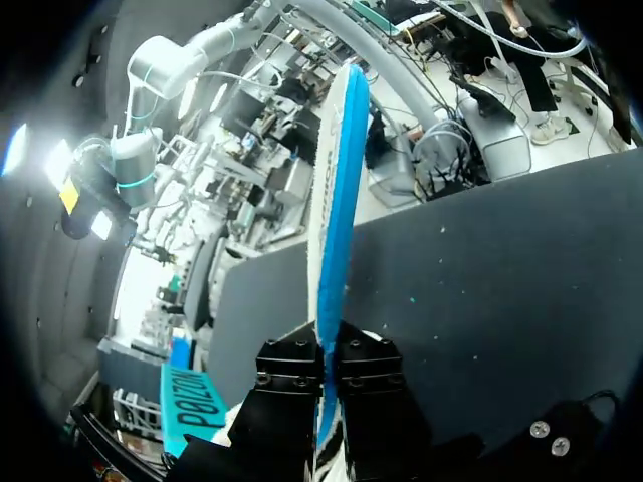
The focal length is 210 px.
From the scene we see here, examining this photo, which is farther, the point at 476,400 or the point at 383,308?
the point at 383,308

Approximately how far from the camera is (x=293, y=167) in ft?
6.460

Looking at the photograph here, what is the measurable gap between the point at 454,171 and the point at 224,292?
3.487 ft

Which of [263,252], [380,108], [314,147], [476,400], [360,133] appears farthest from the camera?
[263,252]

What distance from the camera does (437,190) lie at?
34.68 inches

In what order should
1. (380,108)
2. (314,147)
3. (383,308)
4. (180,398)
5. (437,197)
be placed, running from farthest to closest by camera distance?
(314,147) → (437,197) → (380,108) → (180,398) → (383,308)

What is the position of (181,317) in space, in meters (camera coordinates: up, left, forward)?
(-1.537, 3.175, 3.632)

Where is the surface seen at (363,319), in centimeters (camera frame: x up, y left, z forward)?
(-7.2, -3.5, 20.1)

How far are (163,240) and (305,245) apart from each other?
2927 mm

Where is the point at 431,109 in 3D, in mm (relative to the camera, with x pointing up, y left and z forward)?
(579, -439, 679)

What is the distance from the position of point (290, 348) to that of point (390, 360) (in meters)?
0.040

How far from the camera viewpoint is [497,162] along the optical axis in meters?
0.595

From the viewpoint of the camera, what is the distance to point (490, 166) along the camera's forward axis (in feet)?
2.057

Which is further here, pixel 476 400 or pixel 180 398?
pixel 180 398

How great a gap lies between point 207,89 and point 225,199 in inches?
116.33

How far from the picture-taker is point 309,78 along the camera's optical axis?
324.8cm

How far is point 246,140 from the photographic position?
2.066 metres

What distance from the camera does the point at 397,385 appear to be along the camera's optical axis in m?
0.065

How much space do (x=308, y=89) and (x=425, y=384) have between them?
4554mm

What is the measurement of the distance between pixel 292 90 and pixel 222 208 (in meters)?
2.586

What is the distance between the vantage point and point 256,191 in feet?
7.596

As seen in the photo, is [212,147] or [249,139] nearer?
[212,147]

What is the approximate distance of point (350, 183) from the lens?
6.7 centimetres
